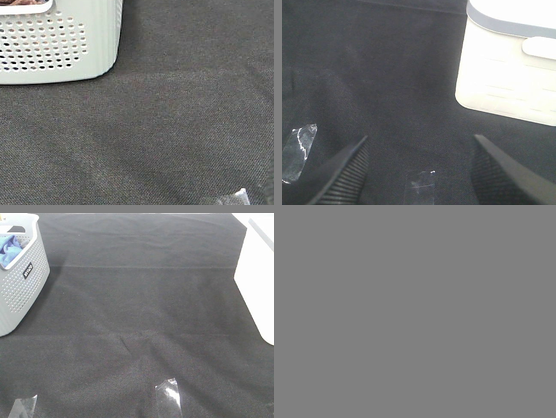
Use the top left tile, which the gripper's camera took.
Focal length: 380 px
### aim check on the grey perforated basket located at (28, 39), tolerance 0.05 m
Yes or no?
No

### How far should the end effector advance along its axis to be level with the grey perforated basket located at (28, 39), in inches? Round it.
11 in

